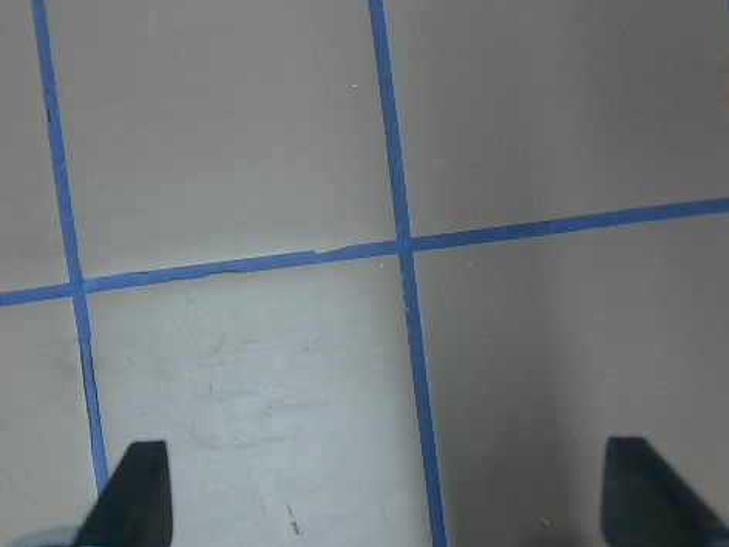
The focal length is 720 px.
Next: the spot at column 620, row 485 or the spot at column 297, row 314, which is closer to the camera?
The spot at column 620, row 485
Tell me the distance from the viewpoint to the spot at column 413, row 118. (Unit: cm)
Approx. 50.9 cm
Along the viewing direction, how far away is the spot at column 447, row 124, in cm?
Approx. 50.9 cm
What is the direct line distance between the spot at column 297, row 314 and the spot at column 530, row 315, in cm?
Approx. 16.4 cm
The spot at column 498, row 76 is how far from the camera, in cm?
Approx. 50.9 cm
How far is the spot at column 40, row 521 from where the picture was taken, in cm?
Approx. 50.8 cm
